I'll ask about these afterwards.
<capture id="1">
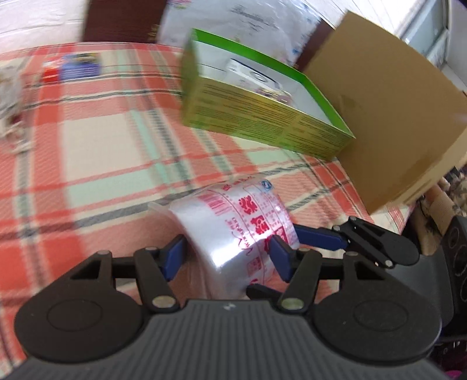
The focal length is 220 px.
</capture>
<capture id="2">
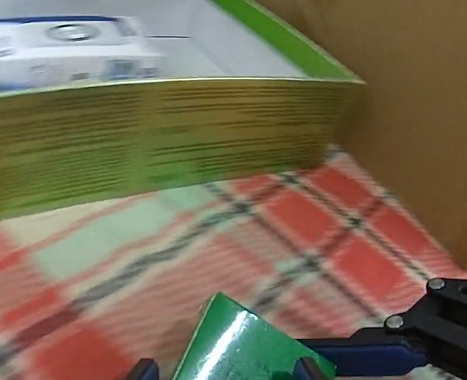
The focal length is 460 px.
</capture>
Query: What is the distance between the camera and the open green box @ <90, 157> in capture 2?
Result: Approximately 201 mm.
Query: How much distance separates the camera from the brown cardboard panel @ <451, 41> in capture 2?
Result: Approximately 243 mm.
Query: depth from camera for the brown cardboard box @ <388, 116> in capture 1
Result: Approximately 281 mm.
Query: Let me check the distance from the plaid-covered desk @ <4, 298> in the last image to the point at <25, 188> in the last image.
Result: Approximately 52 mm.
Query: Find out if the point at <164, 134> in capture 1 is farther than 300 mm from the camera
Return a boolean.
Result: False
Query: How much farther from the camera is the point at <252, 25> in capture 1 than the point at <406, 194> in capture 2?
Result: 162 mm.
